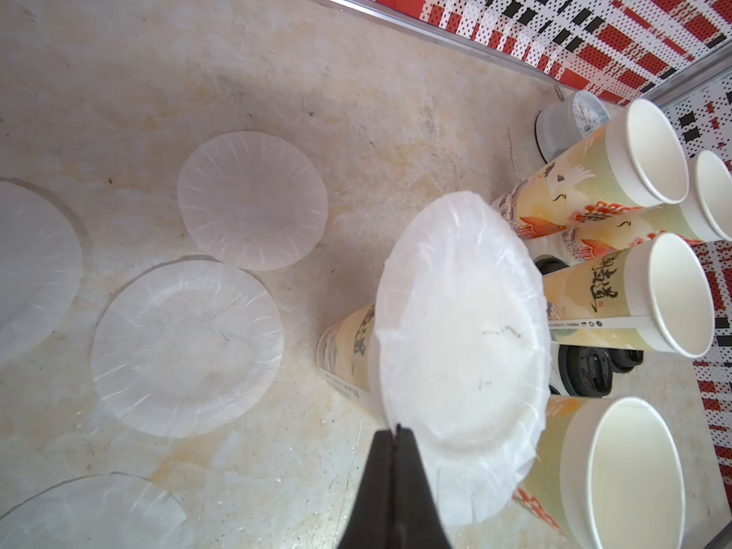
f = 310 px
Query: Depth to the small white alarm clock seen at x=574, y=119, please. [cm] Just the number.
Result: 40.6
Query: How far from the camera would you say the spot at pixel x=151, y=195 is? [cm] Just the number.
Result: 25.5
Query: What's the range from the camera to the spot at pixel x=311, y=141? [cm] Just the number.
Result: 31.3
Query: Which of these two is further from the camera: the spot at pixel x=582, y=203, the spot at pixel x=517, y=44?
Result: spot at pixel x=517, y=44
Query: camera to the spot at pixel x=713, y=64 distance pls
[cm] Just the number.
Result: 50.0
Query: I'd like the distance from the camera to the spot at pixel x=600, y=150. [cm] Just the number.
Result: 24.4
Query: Give me the depth of the spot at pixel x=531, y=363. [cm] Just the number.
Result: 14.2
